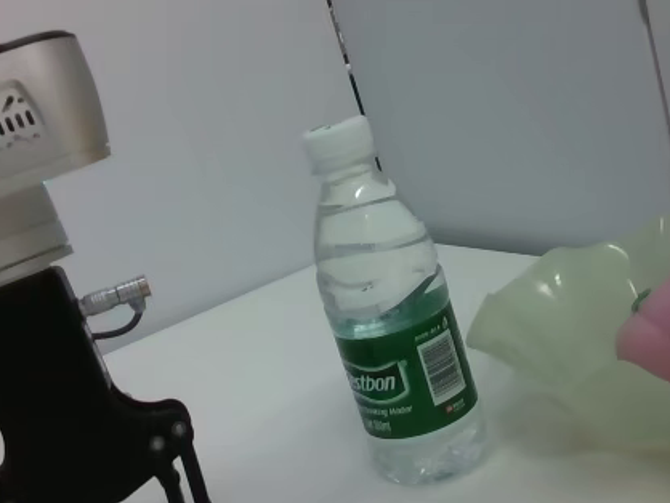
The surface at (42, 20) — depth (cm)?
Maybe 84.0 cm.
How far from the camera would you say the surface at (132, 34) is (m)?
Close to 0.872 m.
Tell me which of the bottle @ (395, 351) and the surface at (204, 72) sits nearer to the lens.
The bottle @ (395, 351) sits closer.
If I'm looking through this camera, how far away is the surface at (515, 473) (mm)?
That's 459 mm.
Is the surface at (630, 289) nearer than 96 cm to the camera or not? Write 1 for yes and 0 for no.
1
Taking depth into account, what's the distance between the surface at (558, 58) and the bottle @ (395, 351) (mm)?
It comes to 330 mm.
